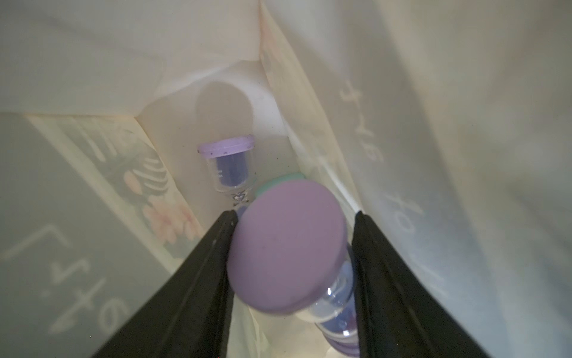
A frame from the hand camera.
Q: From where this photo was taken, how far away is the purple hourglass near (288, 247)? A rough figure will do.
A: Approx. 8 cm.
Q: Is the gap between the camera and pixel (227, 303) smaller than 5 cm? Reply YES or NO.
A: NO.
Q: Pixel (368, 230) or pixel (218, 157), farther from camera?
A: Pixel (218, 157).
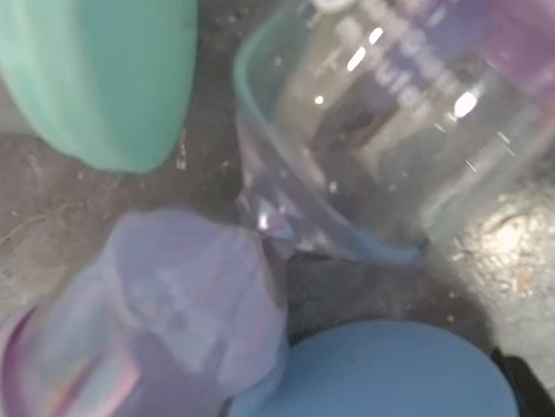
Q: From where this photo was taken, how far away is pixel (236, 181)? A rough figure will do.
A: Approx. 9 cm.
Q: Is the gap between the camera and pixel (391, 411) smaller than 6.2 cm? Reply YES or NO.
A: NO.
